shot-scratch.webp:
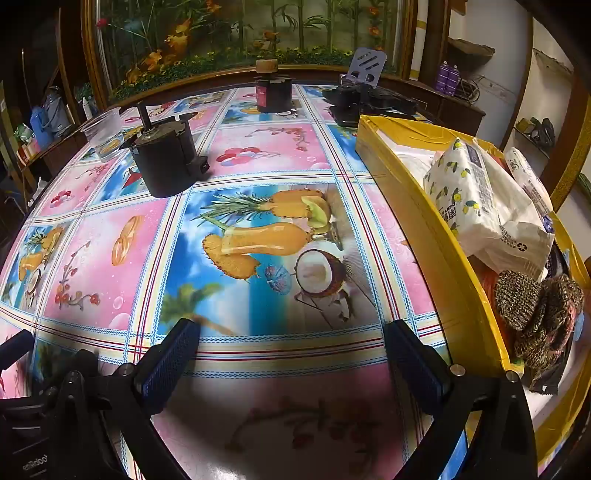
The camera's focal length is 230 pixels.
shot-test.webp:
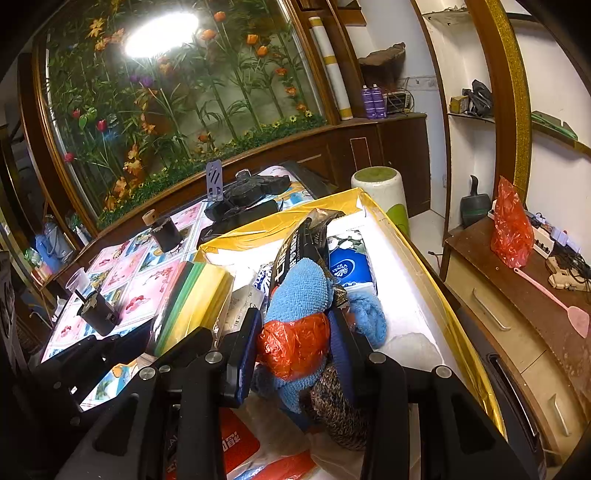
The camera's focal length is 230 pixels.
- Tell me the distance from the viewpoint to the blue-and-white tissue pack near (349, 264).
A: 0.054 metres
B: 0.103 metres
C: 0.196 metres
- C
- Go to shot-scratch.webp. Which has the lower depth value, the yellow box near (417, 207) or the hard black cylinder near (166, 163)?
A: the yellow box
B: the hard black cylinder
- A
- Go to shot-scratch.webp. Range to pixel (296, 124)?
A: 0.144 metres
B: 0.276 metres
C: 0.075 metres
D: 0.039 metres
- B
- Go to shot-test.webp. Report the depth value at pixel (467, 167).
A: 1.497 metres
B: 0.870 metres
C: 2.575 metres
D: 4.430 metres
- B
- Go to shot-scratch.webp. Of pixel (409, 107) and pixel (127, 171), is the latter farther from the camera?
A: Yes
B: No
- B
